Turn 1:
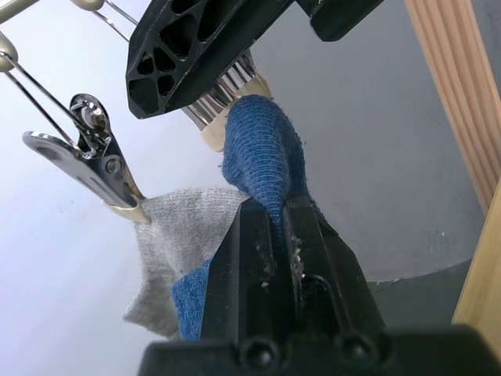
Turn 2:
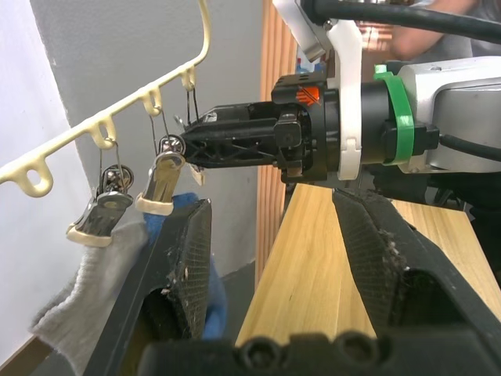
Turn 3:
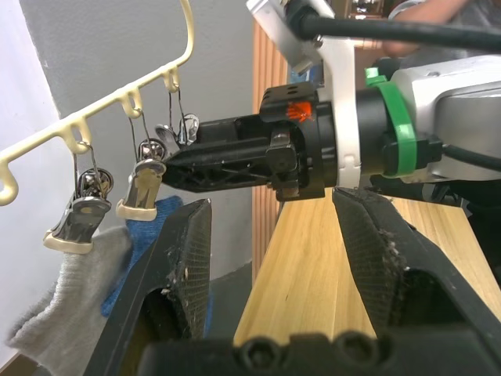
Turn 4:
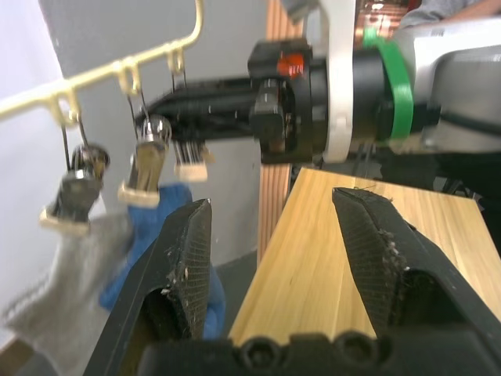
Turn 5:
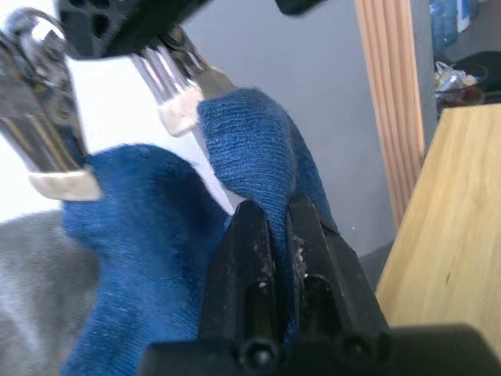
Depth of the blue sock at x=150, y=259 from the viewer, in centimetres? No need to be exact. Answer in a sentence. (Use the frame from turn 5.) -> The depth at the blue sock at x=150, y=259 is 9cm.
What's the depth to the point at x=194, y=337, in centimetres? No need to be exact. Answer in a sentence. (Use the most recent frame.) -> The point at x=194, y=337 sits 9cm from the camera.
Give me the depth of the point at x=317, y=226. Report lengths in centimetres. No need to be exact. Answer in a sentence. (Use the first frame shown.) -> Relative to the camera, the point at x=317, y=226 sits at a depth of 8cm.
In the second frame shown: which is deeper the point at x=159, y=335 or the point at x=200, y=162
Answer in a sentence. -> As for the point at x=159, y=335 and the point at x=200, y=162, the farther away is the point at x=200, y=162.
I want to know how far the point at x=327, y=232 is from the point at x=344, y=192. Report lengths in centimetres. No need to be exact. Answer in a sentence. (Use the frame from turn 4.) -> The point at x=327, y=232 and the point at x=344, y=192 sit about 32cm from each other.
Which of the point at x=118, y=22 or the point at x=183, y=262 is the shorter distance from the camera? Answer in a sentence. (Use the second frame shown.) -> Of the point at x=118, y=22 and the point at x=183, y=262, nearest the camera position is the point at x=183, y=262.
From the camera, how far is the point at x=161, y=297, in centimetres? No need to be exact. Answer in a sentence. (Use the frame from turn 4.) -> Relative to the camera, the point at x=161, y=297 sits at a depth of 6cm.
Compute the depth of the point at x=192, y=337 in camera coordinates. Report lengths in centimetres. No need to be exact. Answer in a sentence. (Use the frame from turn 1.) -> The distance between the camera and the point at x=192, y=337 comes out to 10cm.
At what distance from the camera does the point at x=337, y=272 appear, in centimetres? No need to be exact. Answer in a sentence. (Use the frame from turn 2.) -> In camera coordinates, the point at x=337, y=272 has a depth of 39cm.
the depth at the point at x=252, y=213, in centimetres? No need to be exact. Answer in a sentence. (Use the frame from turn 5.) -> The camera sees the point at x=252, y=213 at a depth of 8cm.
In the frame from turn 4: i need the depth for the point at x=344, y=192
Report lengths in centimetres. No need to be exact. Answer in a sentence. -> The point at x=344, y=192 lies at roughly 11cm from the camera.
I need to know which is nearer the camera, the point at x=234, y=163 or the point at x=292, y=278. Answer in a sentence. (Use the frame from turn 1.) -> In the depth comparison of the point at x=234, y=163 and the point at x=292, y=278, the closer one is the point at x=292, y=278.
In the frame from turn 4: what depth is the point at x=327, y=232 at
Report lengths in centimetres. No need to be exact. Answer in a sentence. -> The depth at the point at x=327, y=232 is 42cm.
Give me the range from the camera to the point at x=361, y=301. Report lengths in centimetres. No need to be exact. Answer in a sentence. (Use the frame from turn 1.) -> Judging by eye, the point at x=361, y=301 is 6cm from the camera.
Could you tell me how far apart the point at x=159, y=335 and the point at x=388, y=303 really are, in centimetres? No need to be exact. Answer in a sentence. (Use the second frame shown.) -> The distance separating the point at x=159, y=335 and the point at x=388, y=303 is roughly 5cm.
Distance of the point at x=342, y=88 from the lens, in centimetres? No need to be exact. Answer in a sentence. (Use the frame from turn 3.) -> The depth at the point at x=342, y=88 is 14cm.
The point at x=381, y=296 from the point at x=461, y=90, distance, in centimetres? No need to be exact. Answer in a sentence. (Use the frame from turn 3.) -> The actual distance between the point at x=381, y=296 and the point at x=461, y=90 is close to 10cm.
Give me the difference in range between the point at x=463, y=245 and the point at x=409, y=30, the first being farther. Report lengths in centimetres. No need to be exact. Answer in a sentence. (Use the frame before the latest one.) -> The additional distance from the camera to the point at x=463, y=245, beyond the point at x=409, y=30, is 26cm.
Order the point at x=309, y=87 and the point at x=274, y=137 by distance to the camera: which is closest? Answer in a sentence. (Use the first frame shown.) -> Looking at the point at x=309, y=87 and the point at x=274, y=137, the camera sits closer to the point at x=274, y=137.
